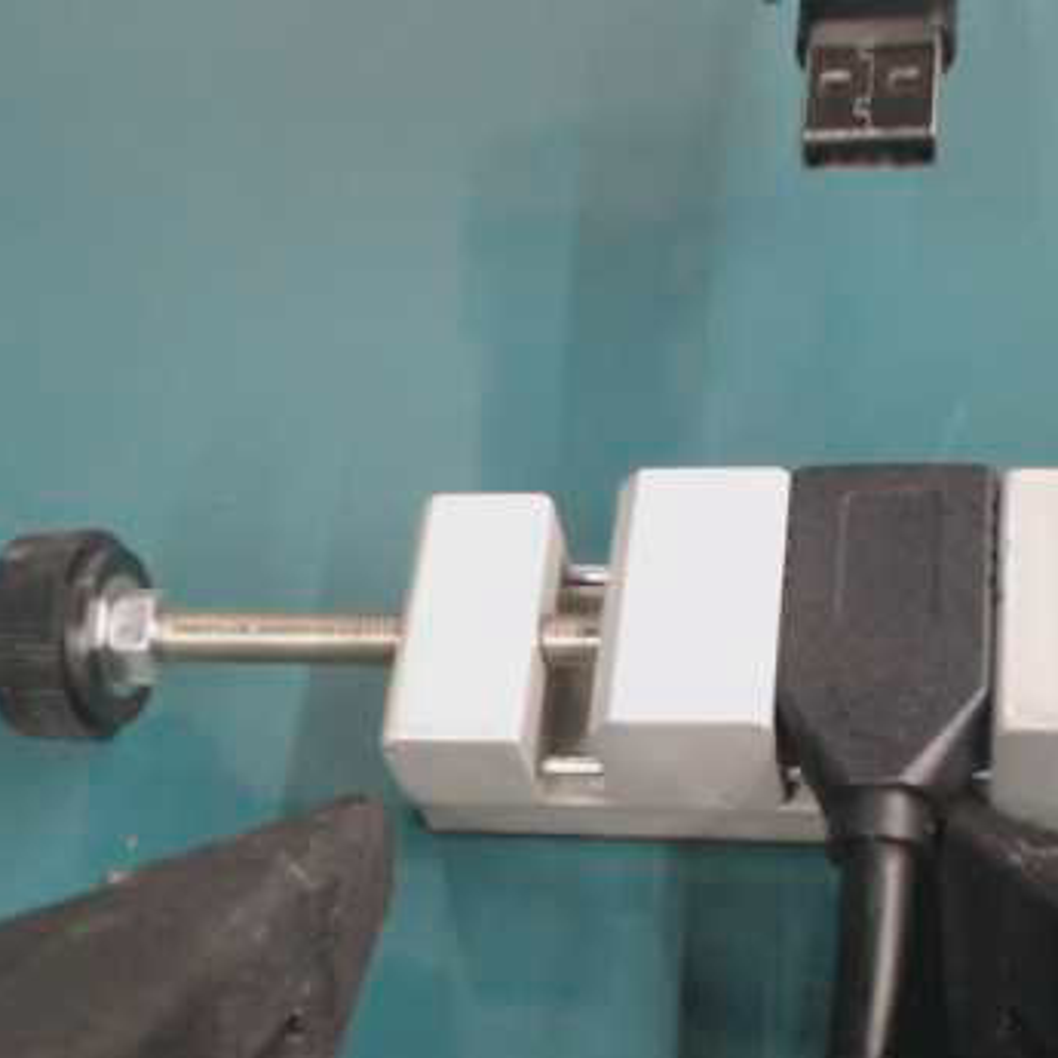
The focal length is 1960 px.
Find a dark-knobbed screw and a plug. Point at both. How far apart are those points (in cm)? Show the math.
Dark-knobbed screw: at (62, 630), depth ≈ 16.0 cm
Plug: at (881, 75), depth ≈ 14.7 cm
Difference across the image ≈ 7.7 cm
Depth difference = 16.0 − 14.7 = 1.3 cm
Total distance = √(difference across the image² + depth difference²) = √(7.7² + 1.3²) = 7.8 cm
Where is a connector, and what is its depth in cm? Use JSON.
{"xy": [890, 599], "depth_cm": 14.4}
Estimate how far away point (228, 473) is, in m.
0.192
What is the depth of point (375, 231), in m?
0.204
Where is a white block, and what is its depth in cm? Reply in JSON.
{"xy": [691, 630], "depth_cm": 14.6}
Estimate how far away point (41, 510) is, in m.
0.193
